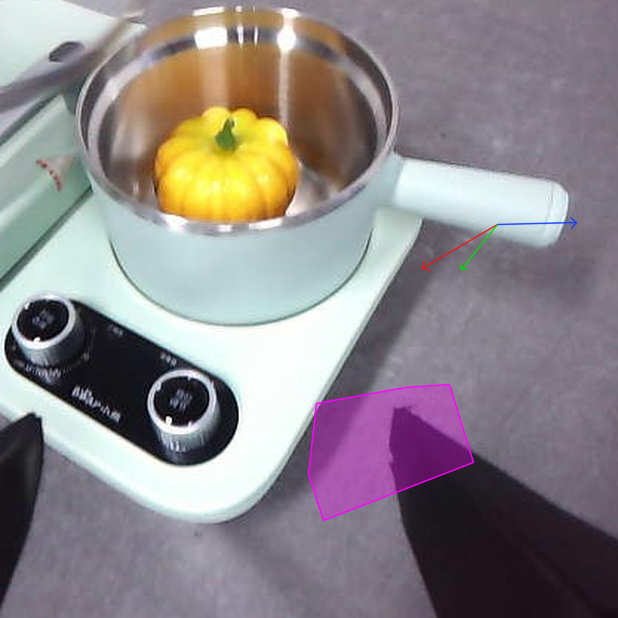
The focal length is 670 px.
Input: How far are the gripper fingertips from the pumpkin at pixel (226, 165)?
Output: roughly 0.246 metres
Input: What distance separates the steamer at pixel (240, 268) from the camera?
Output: roughly 0.308 metres
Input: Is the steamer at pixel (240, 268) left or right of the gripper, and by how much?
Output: right by 0.012 metres
